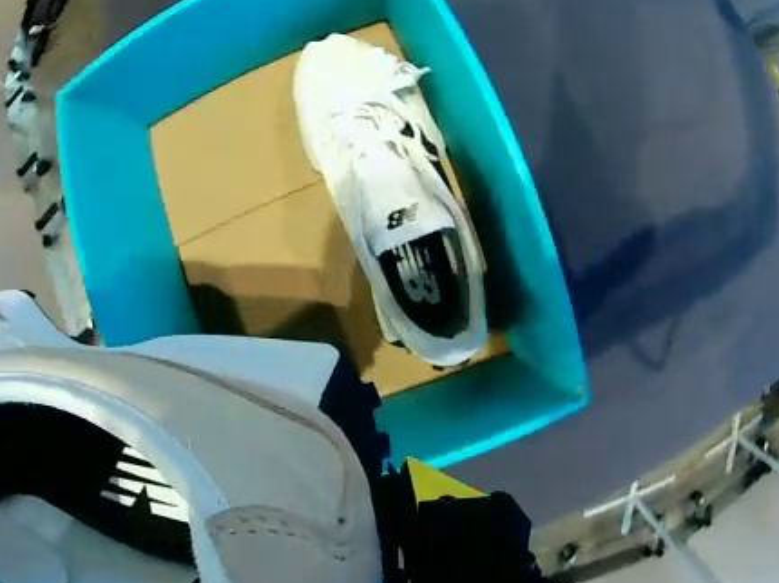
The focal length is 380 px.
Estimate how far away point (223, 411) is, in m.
0.078
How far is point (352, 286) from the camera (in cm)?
34.7
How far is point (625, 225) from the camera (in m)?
0.326
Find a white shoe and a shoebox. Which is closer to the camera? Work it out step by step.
White shoe: pixel (372, 140), depth: about 24.4 cm
Shoebox: pixel (203, 223), depth: about 34.4 cm
Comparison: 24.4 < 34.4
Answer: white shoe
